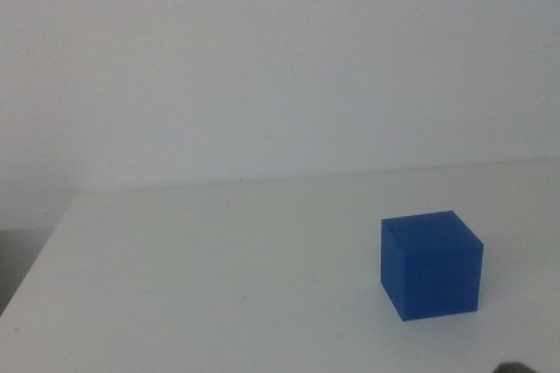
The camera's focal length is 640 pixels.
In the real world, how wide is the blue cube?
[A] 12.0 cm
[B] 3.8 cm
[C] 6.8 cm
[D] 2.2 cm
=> C
